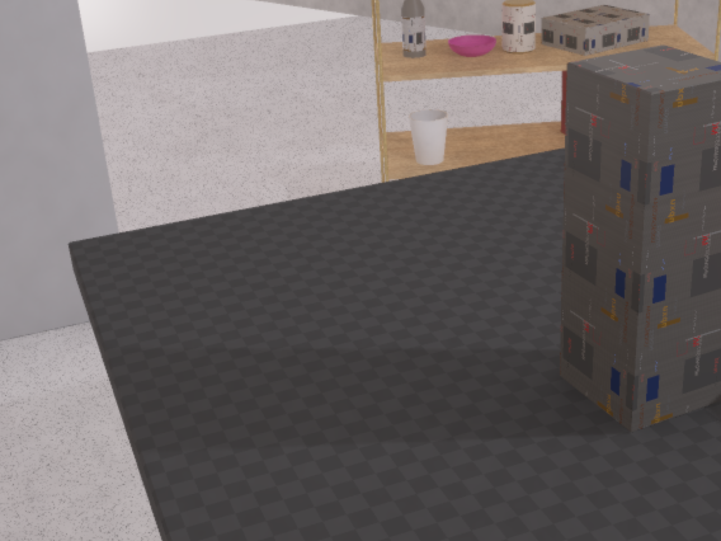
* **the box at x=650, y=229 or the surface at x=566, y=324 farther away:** surface at x=566, y=324
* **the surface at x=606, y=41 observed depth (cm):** 236.4
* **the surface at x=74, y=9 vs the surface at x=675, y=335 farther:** surface at x=74, y=9
